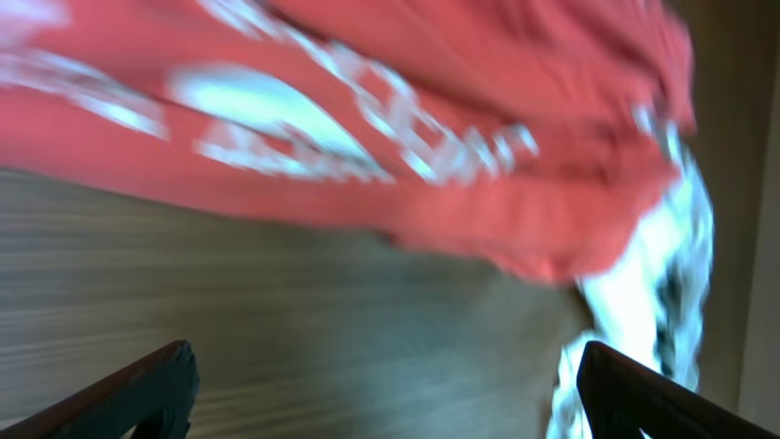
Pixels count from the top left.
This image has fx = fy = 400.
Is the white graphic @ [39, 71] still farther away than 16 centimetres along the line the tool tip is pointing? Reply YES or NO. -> NO
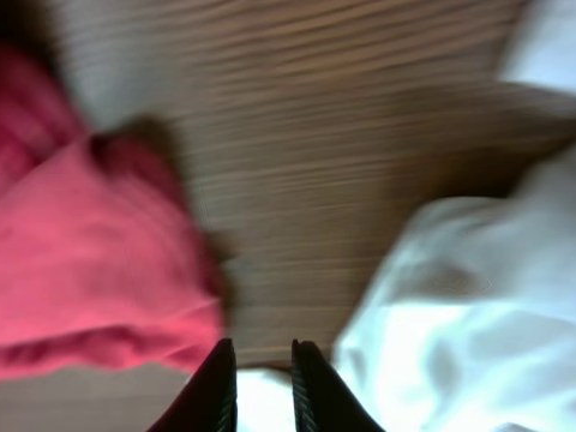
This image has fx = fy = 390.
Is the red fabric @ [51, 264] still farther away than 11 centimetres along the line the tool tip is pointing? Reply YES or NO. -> NO
